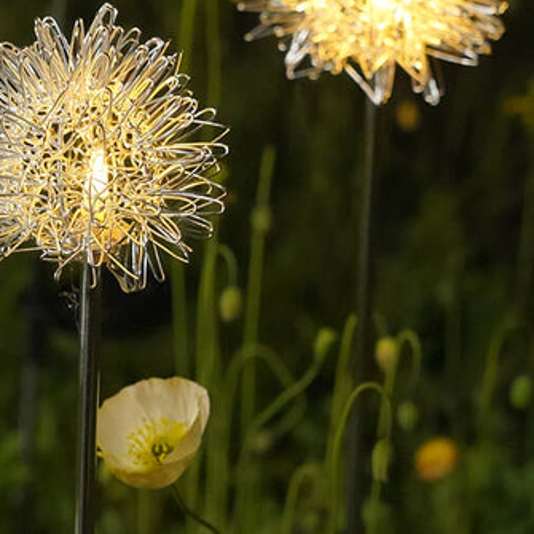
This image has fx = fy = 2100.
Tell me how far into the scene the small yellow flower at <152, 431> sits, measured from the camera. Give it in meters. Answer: Looks like 1.122 m.
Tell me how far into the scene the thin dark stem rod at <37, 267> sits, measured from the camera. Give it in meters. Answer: Looks like 1.529 m.
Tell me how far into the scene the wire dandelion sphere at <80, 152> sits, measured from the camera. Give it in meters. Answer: Looks like 1.061 m.
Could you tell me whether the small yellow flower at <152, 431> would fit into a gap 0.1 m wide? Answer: yes
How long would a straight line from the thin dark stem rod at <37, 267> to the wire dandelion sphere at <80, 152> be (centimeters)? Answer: Approximately 47.9 cm.
